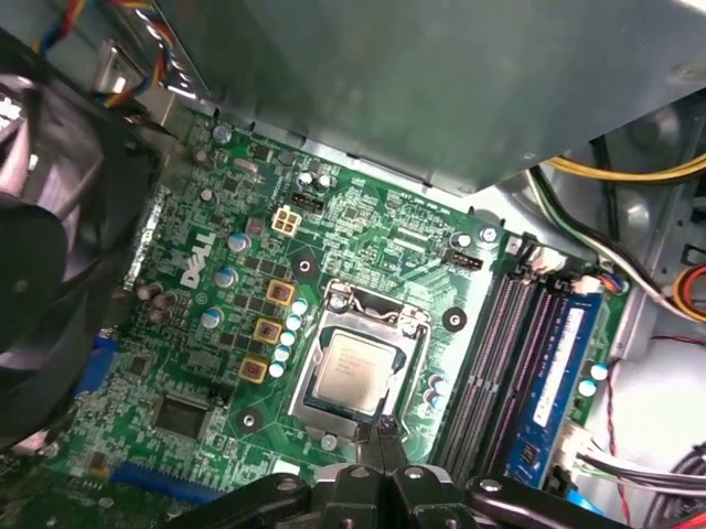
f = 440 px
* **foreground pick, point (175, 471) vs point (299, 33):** Point (299, 33).
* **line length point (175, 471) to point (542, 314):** 0.183 meters.
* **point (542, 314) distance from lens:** 0.204 meters.
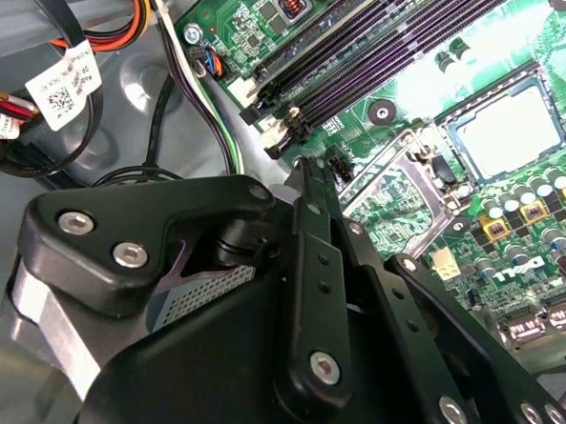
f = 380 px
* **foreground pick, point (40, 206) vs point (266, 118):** Point (40, 206).
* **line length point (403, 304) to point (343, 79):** 0.100 meters.
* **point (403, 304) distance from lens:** 0.090 meters.
